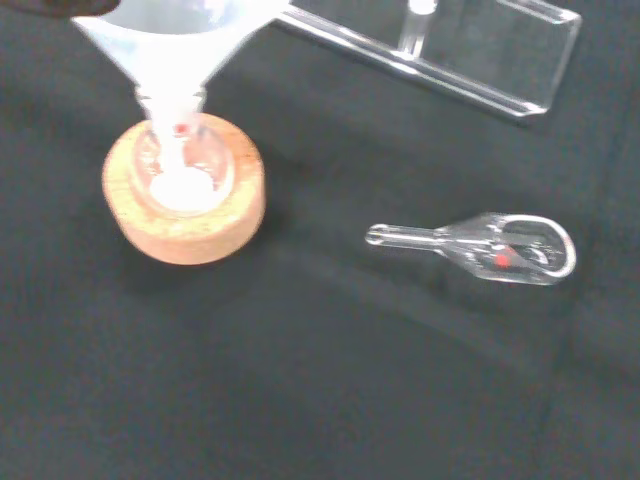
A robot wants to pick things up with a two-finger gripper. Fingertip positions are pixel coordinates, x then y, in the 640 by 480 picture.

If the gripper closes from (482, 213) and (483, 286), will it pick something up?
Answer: Yes

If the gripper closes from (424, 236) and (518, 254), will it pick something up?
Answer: No

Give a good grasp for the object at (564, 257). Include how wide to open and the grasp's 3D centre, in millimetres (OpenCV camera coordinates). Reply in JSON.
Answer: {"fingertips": [[458, 285], [483, 207]], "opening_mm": 52, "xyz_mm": [81, 2, 332]}

